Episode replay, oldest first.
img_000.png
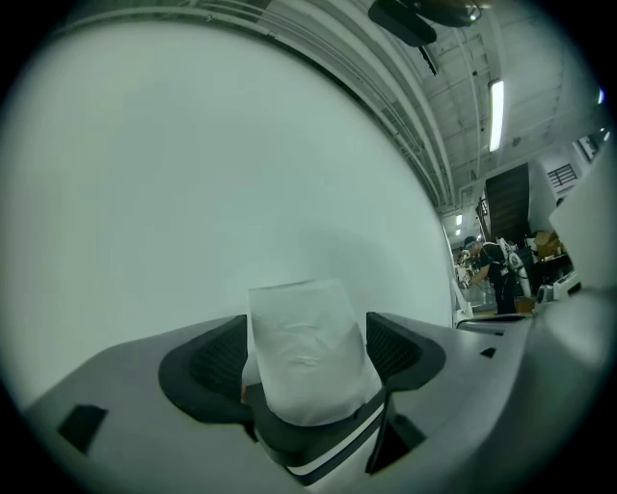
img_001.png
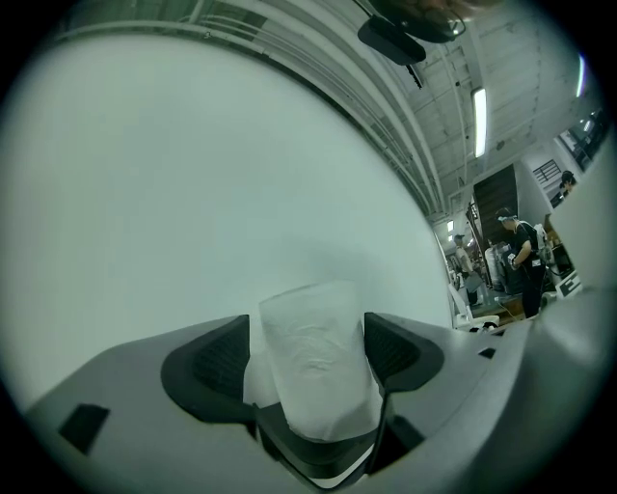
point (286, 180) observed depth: 23 cm
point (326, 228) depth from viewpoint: 25 cm
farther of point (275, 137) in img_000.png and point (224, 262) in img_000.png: point (275, 137) in img_000.png
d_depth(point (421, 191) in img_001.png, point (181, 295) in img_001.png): 205 cm
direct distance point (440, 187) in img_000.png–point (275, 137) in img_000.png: 328 cm
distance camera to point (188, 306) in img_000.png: 10 cm
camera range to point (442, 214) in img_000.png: 332 cm
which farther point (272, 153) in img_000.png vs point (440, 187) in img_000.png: point (440, 187) in img_000.png
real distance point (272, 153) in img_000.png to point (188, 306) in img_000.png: 23 cm
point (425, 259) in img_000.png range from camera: 68 cm
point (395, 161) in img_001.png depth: 149 cm
